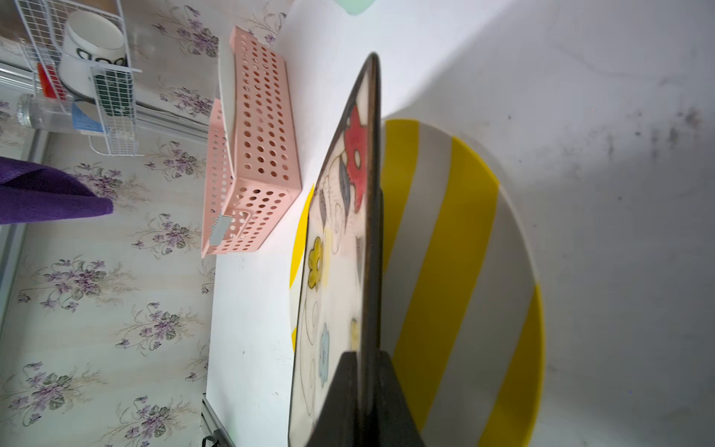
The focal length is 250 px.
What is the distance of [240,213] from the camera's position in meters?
0.328

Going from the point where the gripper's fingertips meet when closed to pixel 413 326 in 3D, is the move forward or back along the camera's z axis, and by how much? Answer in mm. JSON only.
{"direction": "forward", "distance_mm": 73}

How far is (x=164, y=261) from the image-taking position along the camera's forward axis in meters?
0.713

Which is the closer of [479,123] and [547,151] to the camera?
[547,151]

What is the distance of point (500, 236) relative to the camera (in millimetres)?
132

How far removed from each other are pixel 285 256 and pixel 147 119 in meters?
0.707

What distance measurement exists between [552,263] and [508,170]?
48mm

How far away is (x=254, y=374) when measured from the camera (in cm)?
40.2

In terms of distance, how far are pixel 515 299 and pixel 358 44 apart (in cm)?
25.8

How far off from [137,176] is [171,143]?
0.436 feet

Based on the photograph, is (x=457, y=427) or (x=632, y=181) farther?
(x=457, y=427)

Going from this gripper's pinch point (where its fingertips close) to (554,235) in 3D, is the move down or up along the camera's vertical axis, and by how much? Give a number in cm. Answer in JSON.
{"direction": "up", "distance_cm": 4.5}

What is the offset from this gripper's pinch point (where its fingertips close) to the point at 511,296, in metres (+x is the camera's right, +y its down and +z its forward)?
(0.075, -0.016, 0.030)

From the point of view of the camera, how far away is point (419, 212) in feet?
0.570

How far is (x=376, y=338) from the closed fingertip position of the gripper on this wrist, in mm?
26

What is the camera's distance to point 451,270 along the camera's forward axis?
0.496 feet

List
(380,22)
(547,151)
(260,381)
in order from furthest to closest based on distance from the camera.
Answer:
1. (260,381)
2. (380,22)
3. (547,151)

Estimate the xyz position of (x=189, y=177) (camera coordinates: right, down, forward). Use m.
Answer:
(-0.542, -0.133, 0.796)

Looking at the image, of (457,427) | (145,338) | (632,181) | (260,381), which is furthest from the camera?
(145,338)

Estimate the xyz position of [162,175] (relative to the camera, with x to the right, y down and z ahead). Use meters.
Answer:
(-0.592, -0.131, 0.751)

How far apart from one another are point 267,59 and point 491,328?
0.460 m

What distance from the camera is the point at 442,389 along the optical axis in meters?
0.148

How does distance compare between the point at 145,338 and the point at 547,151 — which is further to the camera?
the point at 145,338

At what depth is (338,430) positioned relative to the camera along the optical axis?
6.0 centimetres

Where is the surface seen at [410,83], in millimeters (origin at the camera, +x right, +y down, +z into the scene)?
(39, -100, 193)

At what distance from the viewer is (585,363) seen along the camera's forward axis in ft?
0.334

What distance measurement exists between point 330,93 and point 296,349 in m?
0.257
